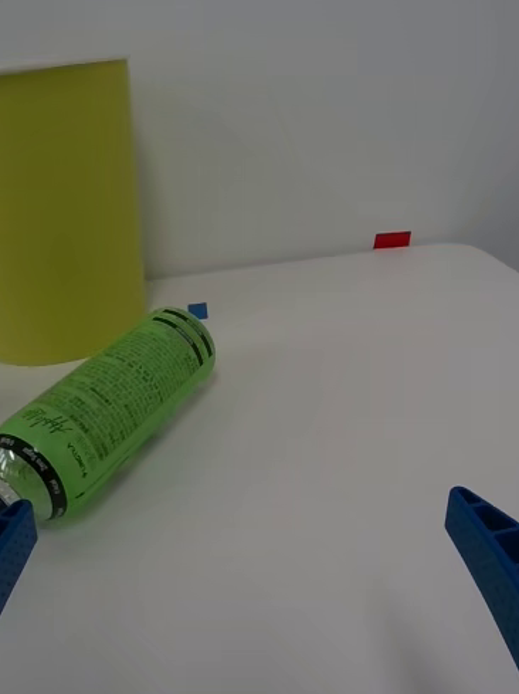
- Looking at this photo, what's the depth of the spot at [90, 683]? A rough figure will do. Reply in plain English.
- In this image, the depth of the spot at [90, 683] is roughly 23 cm.
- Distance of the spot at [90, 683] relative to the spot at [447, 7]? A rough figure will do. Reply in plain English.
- The distance of the spot at [447, 7] from the spot at [90, 683] is about 63 cm.
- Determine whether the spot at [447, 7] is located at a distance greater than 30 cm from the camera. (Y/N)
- Y
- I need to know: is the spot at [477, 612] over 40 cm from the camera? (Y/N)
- N
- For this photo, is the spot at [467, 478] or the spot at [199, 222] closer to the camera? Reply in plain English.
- Between the spot at [467, 478] and the spot at [199, 222], the one that comes first in depth is the spot at [467, 478].
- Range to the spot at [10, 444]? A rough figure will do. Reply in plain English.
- The estimated depth of the spot at [10, 444] from the camera is 27 cm.
